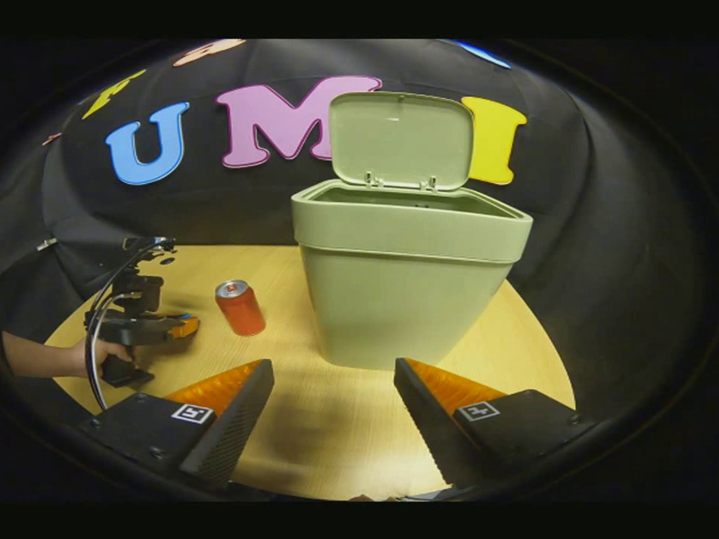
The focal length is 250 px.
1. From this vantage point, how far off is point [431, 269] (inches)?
7.4 in
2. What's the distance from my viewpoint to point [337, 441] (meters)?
0.232 m
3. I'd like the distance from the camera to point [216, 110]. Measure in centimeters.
35.6 cm
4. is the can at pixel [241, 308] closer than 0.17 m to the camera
no
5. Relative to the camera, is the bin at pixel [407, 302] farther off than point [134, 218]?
no
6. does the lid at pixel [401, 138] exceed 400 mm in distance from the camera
no
